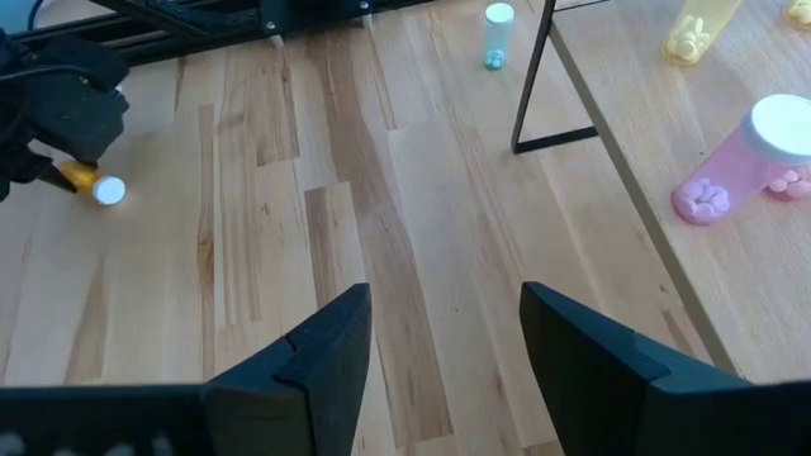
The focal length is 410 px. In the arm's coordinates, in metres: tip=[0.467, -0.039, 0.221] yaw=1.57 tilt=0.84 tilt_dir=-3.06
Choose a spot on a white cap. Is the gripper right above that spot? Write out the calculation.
White cap: at (108, 188)
Where the gripper would land: (455, 389)
Error right in the picture ≈ -0.320 m
Error up in the picture ≈ 0.176 m
Picture right, in the arm's axes = (cos(yaw), sin(yaw)) = (cos(1.57), sin(1.57)) = (0.001, 1.000)
Picture up, in the arm's axes = (-sin(yaw), cos(yaw)) = (-1.000, 0.001)
Move = error right × picture right + error up × picture up = -0.320 × (0.001, 1.000) + 0.176 × (-1.000, 0.001) = (-0.176, -0.320) m
Goal = tip + move = (0.467, -0.039) + (-0.176, -0.320) = (0.291, -0.359) m
Length of the move = √((-0.176)² + (-0.320)²) = 0.365 m
Lined up (within 0.02 m)? 0.365 ≥ 0.02, so no
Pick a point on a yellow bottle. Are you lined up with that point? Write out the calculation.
Yellow bottle: at (688, 48)
Where the gripper would land: (455, 389)
Error right in the picture ≈ 0.135 m
Error up in the picture ≈ 0.157 m
Picture right, in the arm's axes = (cos(yaw), sin(yaw)) = (cos(1.57), sin(1.57)) = (0.001, 1.000)
Picture up, in the arm's axes = (-sin(yaw), cos(yaw)) = (-1.000, 0.001)
Move = error right × picture right + error up × picture up = 0.135 × (0.001, 1.000) + 0.157 × (-1.000, 0.001) = (-0.157, 0.135) m
Goal = tip + move = (0.467, -0.039) + (-0.157, 0.135) = (0.310, 0.096) m
Length of the move = √((-0.157)² + 0.135²) = 0.207 m
Lined up (within 0.02 m)? 0.207 ≥ 0.02, so no
